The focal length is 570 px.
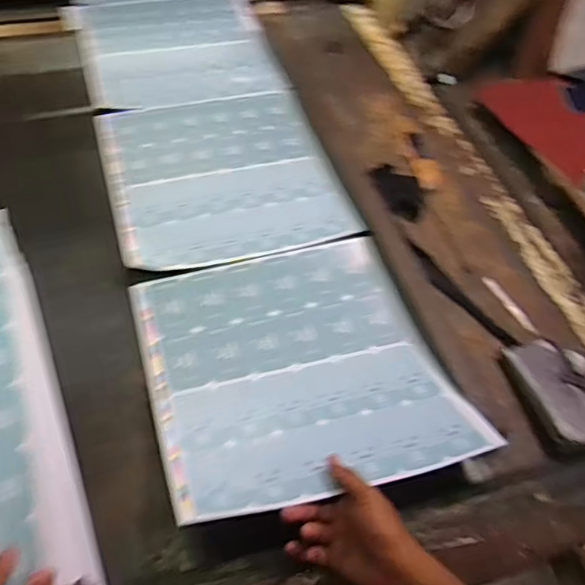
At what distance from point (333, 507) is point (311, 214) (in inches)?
19.21

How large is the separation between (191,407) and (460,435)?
1.031 ft

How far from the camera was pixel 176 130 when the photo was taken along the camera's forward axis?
1035 millimetres

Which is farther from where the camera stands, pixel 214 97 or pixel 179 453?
pixel 214 97

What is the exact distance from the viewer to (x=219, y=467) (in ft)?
2.02

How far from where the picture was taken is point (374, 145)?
104.8cm

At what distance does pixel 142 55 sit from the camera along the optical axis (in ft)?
3.80

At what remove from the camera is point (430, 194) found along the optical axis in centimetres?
98.0

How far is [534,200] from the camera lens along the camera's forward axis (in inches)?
86.51

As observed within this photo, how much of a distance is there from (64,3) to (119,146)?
1.767 feet

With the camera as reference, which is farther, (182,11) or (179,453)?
(182,11)

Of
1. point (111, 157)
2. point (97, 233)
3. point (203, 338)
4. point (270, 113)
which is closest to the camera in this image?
point (203, 338)

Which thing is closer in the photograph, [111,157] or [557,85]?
[111,157]

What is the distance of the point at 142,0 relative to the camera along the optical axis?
1.31 meters

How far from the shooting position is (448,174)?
101.7 cm

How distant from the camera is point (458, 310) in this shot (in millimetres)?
831

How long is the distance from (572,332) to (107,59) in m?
0.97

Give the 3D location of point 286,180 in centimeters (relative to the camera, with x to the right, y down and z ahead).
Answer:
(-1.1, -19.1, 97.6)

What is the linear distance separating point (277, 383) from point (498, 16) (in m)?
2.45

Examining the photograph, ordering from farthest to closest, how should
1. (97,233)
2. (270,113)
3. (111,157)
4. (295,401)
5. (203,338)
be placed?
1. (270,113)
2. (111,157)
3. (97,233)
4. (203,338)
5. (295,401)

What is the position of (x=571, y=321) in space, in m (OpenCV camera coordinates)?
(0.411, 0.043, 0.846)

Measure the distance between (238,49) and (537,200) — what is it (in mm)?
1443

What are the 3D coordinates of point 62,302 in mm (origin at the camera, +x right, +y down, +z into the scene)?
(-303, 13, 758)
